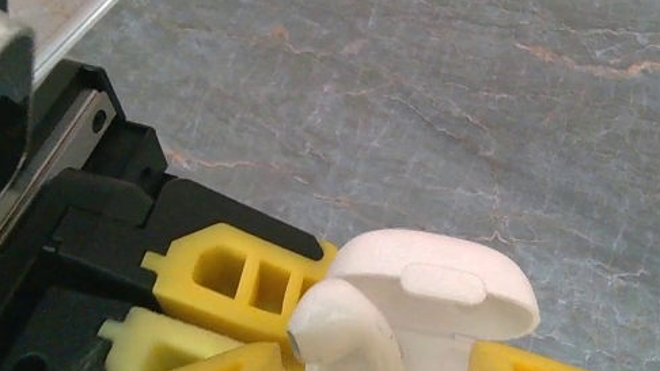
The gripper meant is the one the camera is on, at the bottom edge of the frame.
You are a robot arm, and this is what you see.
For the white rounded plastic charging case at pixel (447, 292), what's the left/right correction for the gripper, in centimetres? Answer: right: 1.4
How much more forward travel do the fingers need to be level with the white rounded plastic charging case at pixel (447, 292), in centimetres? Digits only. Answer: 1.2
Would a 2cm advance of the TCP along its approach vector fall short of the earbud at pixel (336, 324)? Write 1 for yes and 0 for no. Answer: 0
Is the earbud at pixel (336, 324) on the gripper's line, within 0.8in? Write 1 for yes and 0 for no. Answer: 1
